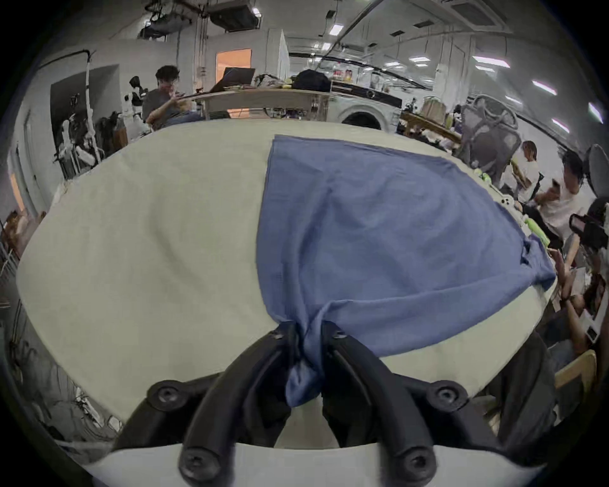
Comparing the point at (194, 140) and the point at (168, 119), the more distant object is the point at (168, 119).
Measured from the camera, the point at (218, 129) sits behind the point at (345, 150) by 15cm.
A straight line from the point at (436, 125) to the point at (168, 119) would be 234cm long.
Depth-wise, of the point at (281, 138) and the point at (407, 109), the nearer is the point at (281, 138).
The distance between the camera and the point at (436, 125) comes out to 104cm.
